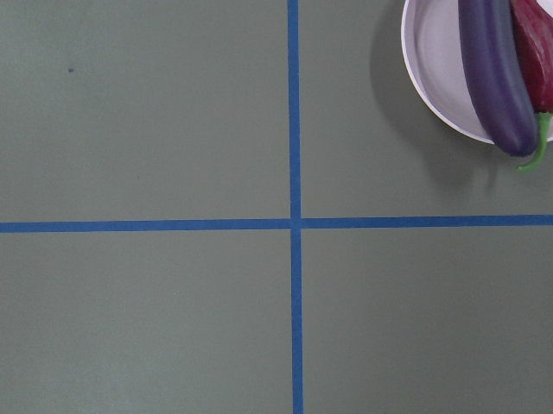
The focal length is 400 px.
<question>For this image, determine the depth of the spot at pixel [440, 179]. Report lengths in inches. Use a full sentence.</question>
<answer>Seen from the camera, the spot at pixel [440, 179] lies at a depth of 14.9 inches.</answer>
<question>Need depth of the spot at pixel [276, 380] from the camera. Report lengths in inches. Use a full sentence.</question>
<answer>The distance from the camera to the spot at pixel [276, 380] comes out to 15.3 inches.</answer>
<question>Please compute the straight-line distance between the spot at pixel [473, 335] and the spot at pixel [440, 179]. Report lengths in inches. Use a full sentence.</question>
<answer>Measured point to point, the spot at pixel [473, 335] and the spot at pixel [440, 179] are 6.0 inches apart.</answer>
